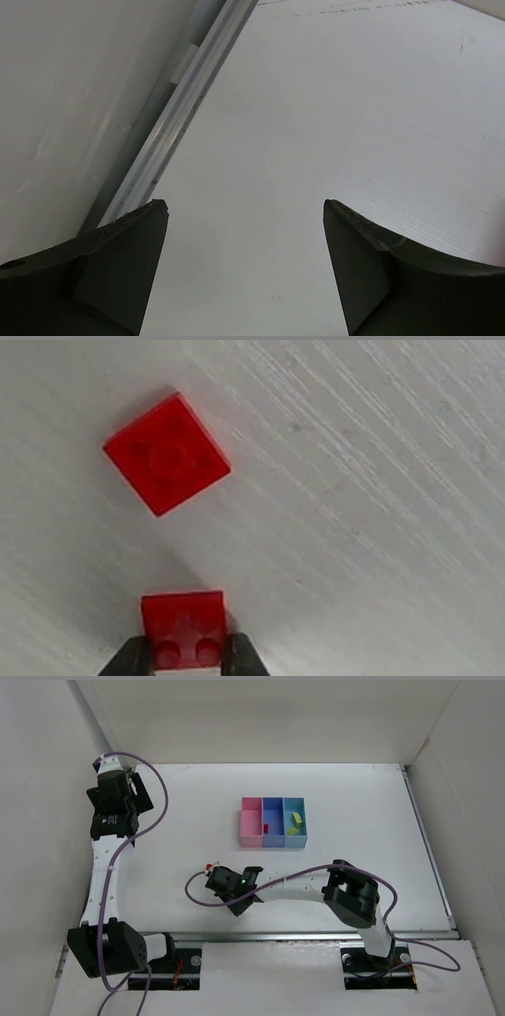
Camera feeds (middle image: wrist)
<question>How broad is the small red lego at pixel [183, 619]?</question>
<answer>Around 1.6 cm, I'd say.</answer>
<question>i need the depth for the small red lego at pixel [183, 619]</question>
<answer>14.6 cm.</answer>
